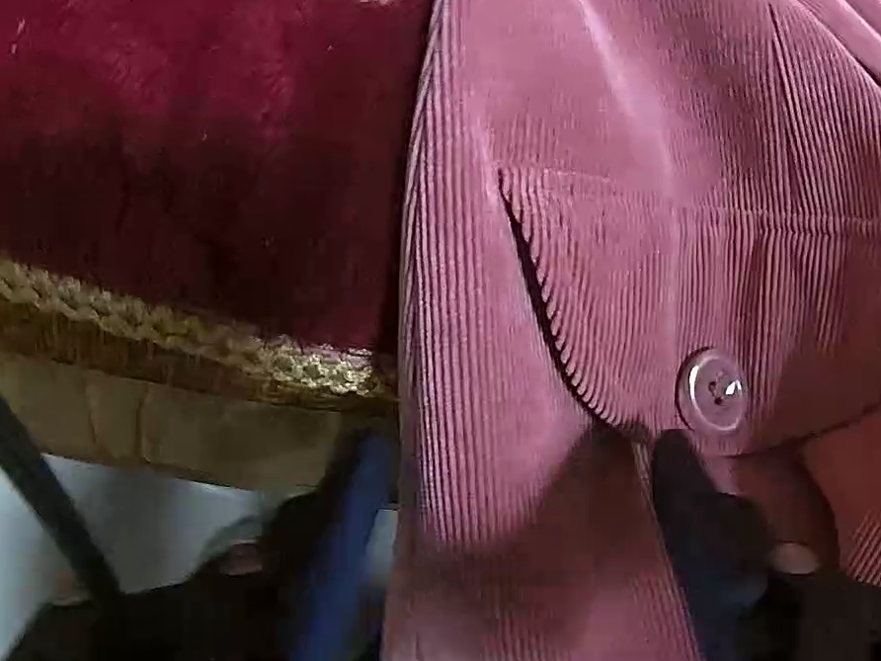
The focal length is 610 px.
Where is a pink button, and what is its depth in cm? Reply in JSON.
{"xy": [714, 393], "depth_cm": 13.5}
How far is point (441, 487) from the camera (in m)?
0.104
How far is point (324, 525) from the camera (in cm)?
8.3
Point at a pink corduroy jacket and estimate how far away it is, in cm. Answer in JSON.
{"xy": [692, 117], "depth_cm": 14.1}
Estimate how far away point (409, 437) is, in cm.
10.6
